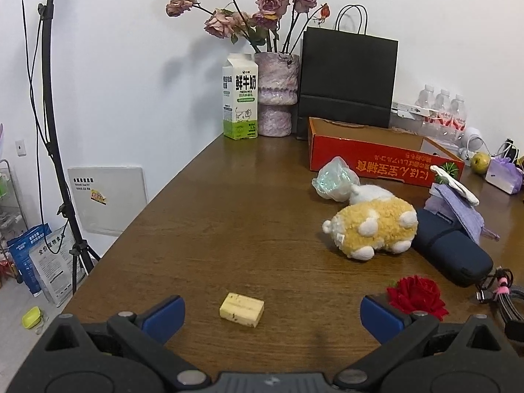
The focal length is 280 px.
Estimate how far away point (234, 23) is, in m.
0.51
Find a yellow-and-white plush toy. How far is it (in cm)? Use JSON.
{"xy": [365, 227], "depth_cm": 26.5}
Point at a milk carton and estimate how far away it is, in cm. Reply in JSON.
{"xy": [240, 70], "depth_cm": 60.7}
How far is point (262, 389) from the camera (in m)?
0.06
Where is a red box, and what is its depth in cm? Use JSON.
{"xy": [375, 152], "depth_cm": 47.7}
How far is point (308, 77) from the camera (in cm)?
65.4
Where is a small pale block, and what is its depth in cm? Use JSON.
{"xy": [244, 310], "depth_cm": 21.1}
